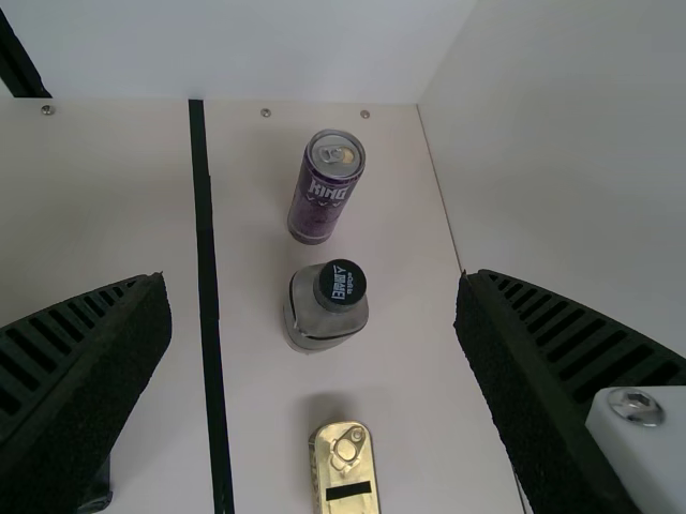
Measured from the camera, point (113,306) is 3.6 inches away.
Point (279,401) appears at a camera distance of 17.3 inches.
From the camera's viewpoint, the farther of point (471,300) and point (441,226) is point (441,226).
Point (463,31) is more remote from the camera than point (629,41) by 7.6 inches.
The depth at point (28,121) is 19.0 inches.
Straight-line distance, point (113,306) to point (441,226): 20.0 inches.
